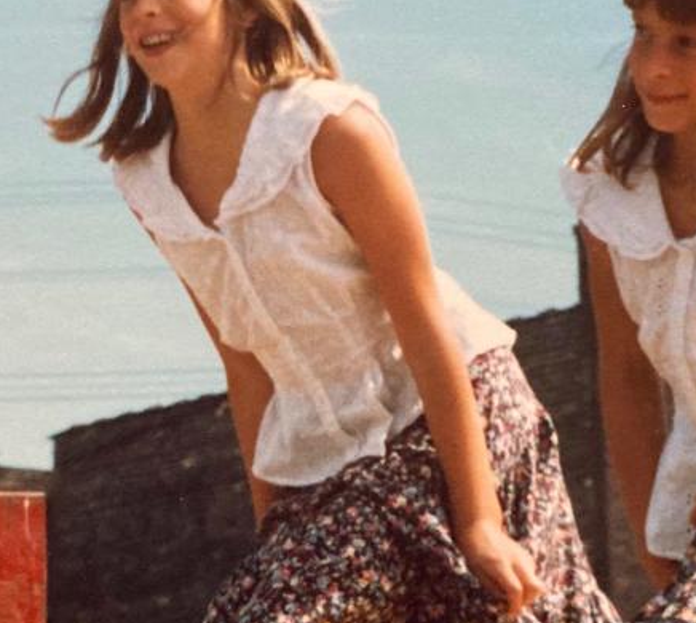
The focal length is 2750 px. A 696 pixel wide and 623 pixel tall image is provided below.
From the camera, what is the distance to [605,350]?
14.6 feet

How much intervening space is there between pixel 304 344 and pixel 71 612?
30.7m

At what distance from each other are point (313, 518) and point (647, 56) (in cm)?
87

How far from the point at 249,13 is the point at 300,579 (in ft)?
3.03

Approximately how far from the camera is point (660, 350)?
428 centimetres

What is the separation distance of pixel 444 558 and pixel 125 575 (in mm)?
29856

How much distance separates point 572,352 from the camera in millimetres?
25754

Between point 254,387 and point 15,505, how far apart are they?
395 inches

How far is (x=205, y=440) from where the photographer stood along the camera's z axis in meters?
32.5

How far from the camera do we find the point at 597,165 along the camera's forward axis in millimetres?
4443

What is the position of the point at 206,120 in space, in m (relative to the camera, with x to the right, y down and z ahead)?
(-0.22, -0.30, 4.38)

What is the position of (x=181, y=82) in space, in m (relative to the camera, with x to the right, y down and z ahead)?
(-0.26, -0.36, 4.31)

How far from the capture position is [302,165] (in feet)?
13.8

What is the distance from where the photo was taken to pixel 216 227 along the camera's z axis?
170 inches

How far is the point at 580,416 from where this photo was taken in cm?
2512

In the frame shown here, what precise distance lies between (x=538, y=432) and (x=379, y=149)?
0.56 m

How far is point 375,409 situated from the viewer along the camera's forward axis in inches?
167

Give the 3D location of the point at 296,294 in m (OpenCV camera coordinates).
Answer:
(-0.08, -0.03, 4.28)
